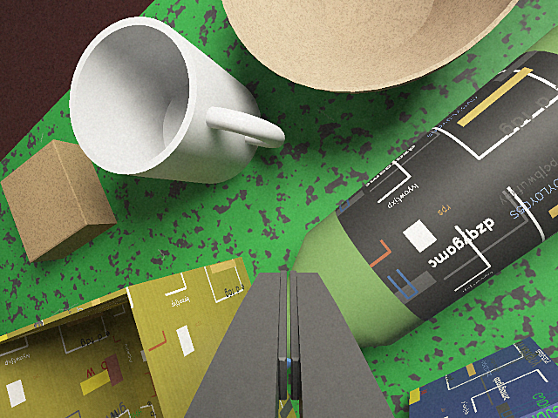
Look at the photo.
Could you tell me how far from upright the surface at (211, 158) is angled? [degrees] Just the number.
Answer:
1
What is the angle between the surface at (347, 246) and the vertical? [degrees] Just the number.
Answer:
64
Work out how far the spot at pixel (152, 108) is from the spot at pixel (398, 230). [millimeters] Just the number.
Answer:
172
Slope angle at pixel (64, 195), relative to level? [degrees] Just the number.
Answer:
0
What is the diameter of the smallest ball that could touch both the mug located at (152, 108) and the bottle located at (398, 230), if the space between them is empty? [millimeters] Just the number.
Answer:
44
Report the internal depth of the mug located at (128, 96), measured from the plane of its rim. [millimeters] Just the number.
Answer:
69
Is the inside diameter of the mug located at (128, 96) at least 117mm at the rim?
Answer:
No
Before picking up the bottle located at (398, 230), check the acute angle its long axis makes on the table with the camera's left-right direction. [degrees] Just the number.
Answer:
40
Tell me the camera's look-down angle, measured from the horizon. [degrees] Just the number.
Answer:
70
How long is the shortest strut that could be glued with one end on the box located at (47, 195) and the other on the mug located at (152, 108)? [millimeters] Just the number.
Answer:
61
